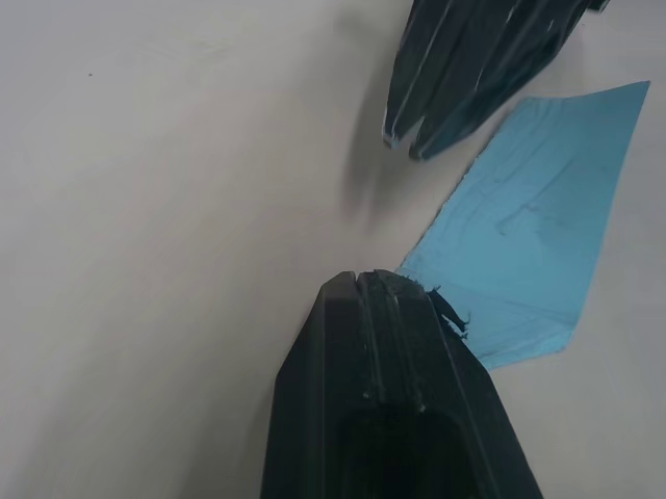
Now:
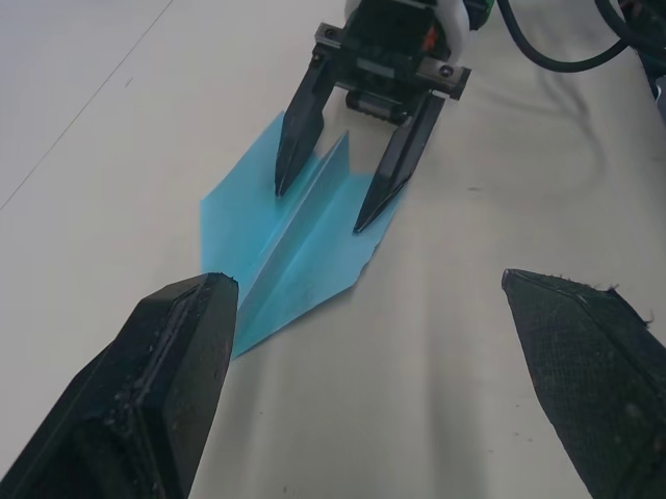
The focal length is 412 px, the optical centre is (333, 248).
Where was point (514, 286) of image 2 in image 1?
on the gripper
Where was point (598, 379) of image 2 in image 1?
on the gripper
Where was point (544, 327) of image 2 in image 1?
on the gripper
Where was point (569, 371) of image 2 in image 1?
on the gripper
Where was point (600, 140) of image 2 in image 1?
out of view
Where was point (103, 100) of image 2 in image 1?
out of view
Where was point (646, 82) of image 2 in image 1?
out of view
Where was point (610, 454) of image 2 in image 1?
on the gripper
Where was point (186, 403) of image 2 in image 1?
on the gripper
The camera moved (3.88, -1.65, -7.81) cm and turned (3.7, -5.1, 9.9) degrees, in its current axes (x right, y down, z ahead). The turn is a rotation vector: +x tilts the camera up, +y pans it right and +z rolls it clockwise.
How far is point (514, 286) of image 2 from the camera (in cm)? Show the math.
Match in image 1: it moves with the camera, so can't triangulate
Estimated depth ~ 9.6 cm
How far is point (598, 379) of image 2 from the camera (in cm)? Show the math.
Match in image 1: it moves with the camera, so can't triangulate
Estimated depth ~ 6.7 cm
